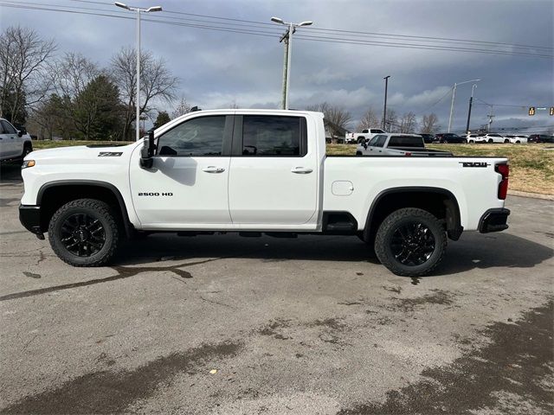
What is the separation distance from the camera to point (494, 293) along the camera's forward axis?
15.9ft

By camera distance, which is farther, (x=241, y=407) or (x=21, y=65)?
(x=21, y=65)

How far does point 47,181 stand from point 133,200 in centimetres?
104

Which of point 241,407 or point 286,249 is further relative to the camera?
point 286,249

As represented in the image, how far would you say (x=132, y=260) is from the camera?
5.61 metres

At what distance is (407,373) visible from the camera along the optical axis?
10.1 feet

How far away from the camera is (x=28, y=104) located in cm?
4903

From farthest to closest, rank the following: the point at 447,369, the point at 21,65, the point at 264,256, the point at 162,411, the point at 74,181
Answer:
the point at 21,65 → the point at 264,256 → the point at 74,181 → the point at 447,369 → the point at 162,411

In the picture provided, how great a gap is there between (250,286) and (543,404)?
2.87 meters

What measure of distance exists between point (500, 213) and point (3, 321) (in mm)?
5377

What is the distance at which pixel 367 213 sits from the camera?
5117 millimetres

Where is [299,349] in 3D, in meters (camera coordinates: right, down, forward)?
(0.18, 1.14, 3.39)

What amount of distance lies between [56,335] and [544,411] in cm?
365

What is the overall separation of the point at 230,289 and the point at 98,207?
194cm

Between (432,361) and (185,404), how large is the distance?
1880 millimetres

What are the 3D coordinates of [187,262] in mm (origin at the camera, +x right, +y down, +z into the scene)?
(-1185, 727, 5578)

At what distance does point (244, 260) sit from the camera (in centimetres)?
572

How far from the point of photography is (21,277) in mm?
4836

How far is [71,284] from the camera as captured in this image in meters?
4.64

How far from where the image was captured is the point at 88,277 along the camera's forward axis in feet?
16.1

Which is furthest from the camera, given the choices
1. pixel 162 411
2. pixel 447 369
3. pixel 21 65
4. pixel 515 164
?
pixel 21 65

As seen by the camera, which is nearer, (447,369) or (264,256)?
(447,369)

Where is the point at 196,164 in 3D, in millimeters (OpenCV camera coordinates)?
(-969, -513, 5047)
